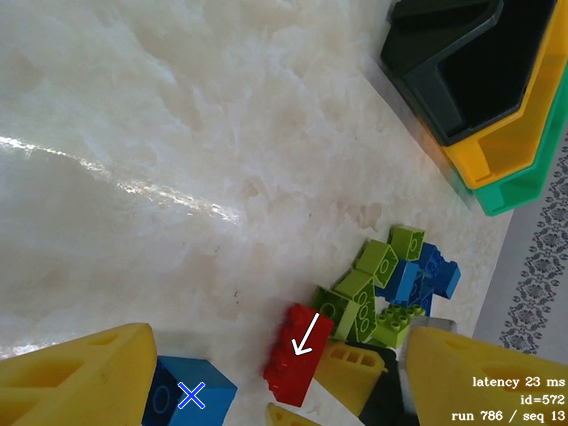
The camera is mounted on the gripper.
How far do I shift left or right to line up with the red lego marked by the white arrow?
Right 0.012 meters

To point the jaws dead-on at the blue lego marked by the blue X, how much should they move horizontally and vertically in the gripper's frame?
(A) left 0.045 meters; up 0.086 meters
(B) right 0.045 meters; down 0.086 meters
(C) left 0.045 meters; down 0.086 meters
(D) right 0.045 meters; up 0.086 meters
C

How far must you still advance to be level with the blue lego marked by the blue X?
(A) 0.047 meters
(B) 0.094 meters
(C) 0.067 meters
A

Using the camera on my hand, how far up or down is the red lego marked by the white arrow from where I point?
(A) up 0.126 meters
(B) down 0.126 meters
B

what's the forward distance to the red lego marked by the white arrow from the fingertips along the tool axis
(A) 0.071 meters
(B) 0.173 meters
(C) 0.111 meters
C

